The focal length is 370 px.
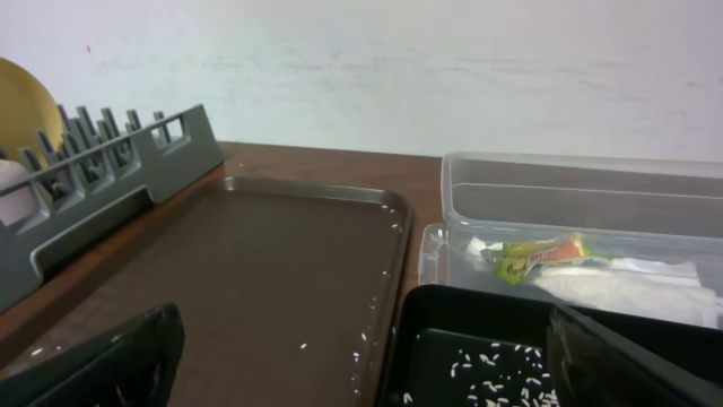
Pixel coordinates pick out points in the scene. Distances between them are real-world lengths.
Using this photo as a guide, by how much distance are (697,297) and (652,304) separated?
40mm

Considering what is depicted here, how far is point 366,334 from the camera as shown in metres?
0.300

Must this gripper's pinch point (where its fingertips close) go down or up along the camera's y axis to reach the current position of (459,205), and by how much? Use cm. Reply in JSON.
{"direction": "up", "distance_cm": 3.2}

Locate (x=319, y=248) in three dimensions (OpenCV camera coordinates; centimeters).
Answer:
(-4.2, 5.0, 40.0)

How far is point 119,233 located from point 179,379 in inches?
9.80

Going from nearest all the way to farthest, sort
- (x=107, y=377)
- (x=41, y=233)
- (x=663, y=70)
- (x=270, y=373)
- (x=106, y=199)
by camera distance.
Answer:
(x=107, y=377) → (x=270, y=373) → (x=41, y=233) → (x=106, y=199) → (x=663, y=70)

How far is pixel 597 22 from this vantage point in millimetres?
464

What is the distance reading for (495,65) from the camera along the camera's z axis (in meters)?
0.518

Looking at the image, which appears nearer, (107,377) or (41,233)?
(107,377)

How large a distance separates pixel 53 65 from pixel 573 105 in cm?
93.8

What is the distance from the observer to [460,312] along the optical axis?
291mm

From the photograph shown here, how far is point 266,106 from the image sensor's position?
643mm

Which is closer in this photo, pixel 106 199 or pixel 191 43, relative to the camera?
pixel 106 199

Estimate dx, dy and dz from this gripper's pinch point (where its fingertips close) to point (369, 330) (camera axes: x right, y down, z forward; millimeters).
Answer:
(10, 71, 208)

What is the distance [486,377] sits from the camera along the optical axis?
0.864 feet

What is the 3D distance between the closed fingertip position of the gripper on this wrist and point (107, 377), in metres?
0.054

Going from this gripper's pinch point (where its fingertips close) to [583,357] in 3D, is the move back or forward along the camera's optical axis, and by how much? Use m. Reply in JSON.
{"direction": "back", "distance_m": 0.018}

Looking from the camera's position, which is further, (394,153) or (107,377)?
(394,153)

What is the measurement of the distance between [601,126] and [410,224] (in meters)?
0.329

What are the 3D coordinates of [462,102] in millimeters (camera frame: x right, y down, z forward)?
(158, -151, 553)

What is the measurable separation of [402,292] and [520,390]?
0.405ft

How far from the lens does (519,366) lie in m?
0.270

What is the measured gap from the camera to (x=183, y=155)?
1.741ft

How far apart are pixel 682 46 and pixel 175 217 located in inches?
26.37

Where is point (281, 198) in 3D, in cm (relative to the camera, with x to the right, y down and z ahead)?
(-10.3, -0.5, 49.7)

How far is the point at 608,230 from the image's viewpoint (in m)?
0.377

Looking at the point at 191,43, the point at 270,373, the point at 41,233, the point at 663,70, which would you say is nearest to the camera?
the point at 270,373
